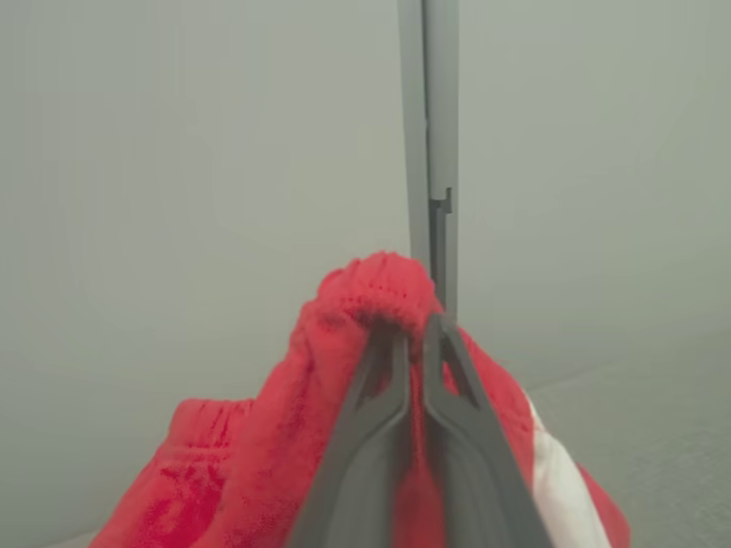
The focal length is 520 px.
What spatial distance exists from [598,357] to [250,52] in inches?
28.97

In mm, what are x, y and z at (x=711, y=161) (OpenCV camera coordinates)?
(578, -190, 810)

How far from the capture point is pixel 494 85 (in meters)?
0.649

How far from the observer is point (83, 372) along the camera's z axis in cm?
58.2

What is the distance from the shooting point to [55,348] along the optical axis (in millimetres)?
564

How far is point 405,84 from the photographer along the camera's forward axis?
616 millimetres

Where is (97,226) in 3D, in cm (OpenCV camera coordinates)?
(-26.3, -4.7, 54.3)

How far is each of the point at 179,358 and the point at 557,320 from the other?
56.7 cm

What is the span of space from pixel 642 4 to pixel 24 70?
2.373ft

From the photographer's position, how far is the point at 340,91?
587 mm

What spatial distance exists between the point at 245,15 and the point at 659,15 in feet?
1.832

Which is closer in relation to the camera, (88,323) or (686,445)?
(686,445)

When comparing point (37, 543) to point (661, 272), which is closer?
point (37, 543)

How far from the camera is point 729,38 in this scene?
2.418 feet

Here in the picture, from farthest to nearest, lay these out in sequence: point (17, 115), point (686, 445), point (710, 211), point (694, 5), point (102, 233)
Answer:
1. point (710, 211)
2. point (694, 5)
3. point (102, 233)
4. point (17, 115)
5. point (686, 445)

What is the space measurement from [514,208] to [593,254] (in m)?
0.184

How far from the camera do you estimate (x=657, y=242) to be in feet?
2.736

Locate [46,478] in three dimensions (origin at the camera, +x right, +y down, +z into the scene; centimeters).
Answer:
(-35.4, 23.0, 60.2)

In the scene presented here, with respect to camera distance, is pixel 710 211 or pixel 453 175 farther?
pixel 710 211

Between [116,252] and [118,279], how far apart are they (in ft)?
0.096

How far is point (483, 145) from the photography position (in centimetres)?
67.4

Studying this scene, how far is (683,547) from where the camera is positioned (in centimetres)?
29.3

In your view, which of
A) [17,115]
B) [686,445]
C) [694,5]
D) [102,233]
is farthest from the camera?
[694,5]
